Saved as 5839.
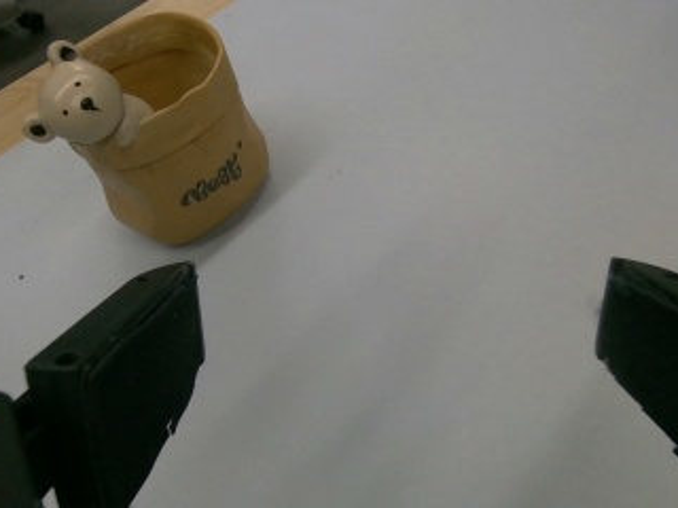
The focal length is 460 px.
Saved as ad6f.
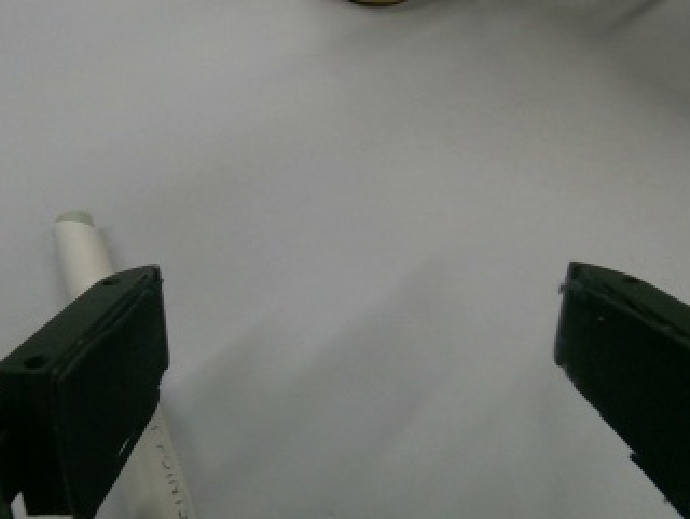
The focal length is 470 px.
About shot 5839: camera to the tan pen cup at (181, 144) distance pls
About 195 millimetres from the camera.
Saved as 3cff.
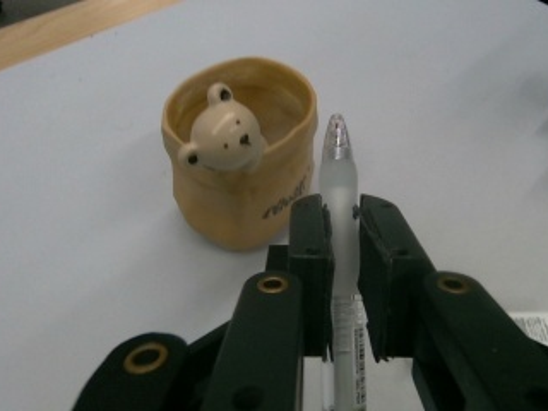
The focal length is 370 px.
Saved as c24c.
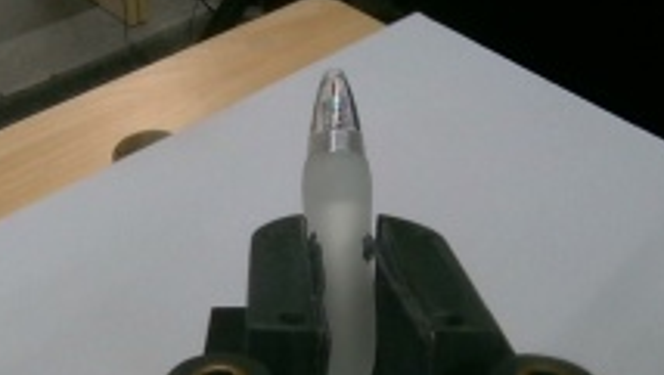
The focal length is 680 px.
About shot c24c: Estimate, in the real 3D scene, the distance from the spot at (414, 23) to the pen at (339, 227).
Somewhere around 474 millimetres.
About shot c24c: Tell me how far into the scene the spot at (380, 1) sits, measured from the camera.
1279 millimetres or so.
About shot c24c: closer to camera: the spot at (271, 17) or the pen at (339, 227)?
I'd say the pen at (339, 227).
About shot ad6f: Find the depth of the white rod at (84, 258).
It's roughly 122 millimetres from the lens.
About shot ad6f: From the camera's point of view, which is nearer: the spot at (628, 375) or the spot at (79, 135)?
The spot at (628, 375) is in front.
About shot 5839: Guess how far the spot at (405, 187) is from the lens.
That's 245 millimetres.
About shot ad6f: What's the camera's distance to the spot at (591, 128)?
192 millimetres.
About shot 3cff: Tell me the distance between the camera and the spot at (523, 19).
It's 364 millimetres away.
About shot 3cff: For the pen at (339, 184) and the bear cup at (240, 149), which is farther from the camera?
The bear cup.
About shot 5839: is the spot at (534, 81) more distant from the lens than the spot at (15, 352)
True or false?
true
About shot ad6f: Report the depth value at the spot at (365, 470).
Close to 115 millimetres.
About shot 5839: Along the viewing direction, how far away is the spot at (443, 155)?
The depth is 253 millimetres.
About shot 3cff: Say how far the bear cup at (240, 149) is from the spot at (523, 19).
~388 millimetres
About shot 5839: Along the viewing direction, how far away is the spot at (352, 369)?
About 202 millimetres from the camera.
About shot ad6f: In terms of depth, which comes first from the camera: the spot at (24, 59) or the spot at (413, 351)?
The spot at (413, 351) is nearer the lens.
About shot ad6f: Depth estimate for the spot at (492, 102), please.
Estimated at 193 millimetres.
